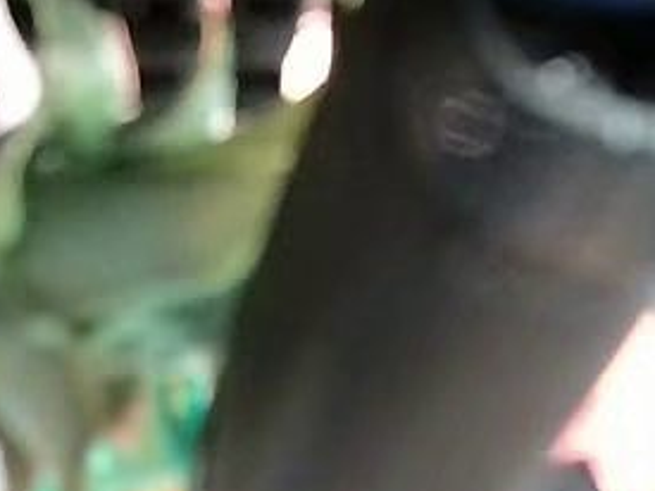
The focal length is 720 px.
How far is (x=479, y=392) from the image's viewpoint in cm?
6.9

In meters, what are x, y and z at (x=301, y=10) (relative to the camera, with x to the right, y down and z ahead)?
(-0.004, -0.037, 0.113)

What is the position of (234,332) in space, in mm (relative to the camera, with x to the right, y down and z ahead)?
(-10, 10, 80)

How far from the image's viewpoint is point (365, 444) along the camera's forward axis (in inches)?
2.92

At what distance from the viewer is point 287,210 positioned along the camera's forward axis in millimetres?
71

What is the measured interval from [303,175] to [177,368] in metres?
0.053

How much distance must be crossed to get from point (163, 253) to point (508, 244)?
2.36 inches

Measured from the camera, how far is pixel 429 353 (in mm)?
66

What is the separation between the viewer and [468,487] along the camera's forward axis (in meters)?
0.079

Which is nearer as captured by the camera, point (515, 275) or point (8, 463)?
point (515, 275)

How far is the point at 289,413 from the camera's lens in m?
0.075

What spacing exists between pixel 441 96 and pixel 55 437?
83 millimetres

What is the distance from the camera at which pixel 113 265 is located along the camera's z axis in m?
0.103

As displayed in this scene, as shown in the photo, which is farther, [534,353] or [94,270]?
[94,270]

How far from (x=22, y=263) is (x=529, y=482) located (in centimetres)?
7.3

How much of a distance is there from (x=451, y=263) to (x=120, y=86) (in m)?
0.069

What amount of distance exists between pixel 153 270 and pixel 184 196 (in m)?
0.013

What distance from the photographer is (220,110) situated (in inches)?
4.43

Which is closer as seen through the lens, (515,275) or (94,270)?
(515,275)

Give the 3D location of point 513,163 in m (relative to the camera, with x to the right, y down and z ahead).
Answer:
(0.013, -0.006, 0.055)

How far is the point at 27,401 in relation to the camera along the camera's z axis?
0.343ft
